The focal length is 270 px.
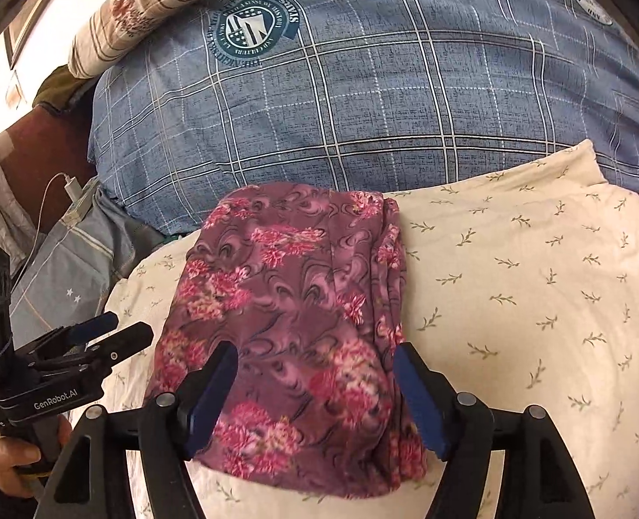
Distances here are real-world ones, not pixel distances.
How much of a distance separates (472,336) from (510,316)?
0.133 feet

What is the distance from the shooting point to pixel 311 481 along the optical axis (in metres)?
0.118

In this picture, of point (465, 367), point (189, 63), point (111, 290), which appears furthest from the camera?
point (111, 290)

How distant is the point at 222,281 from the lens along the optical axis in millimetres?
227

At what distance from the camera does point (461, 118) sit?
0.269 metres

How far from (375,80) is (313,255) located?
253 millimetres

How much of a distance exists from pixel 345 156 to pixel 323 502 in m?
0.368

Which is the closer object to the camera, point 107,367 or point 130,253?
point 107,367

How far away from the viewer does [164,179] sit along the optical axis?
430 millimetres

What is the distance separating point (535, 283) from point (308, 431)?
22.5cm

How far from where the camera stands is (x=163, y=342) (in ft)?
0.638

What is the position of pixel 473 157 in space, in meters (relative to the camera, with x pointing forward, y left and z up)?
(0.288, -0.198, 0.132)

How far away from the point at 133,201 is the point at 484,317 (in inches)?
23.84

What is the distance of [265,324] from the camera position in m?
0.191

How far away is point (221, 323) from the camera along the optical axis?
0.201m

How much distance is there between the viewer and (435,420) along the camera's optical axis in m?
0.064

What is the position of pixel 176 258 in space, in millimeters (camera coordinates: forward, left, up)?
(372, 219, 3)

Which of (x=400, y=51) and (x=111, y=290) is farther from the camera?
(x=111, y=290)

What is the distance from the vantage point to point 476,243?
236 mm

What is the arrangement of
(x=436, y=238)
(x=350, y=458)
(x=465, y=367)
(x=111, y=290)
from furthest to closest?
(x=111, y=290), (x=436, y=238), (x=465, y=367), (x=350, y=458)

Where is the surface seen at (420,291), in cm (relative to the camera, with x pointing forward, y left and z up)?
(22.1, -8.8, -2.7)

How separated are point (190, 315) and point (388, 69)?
36.3 centimetres
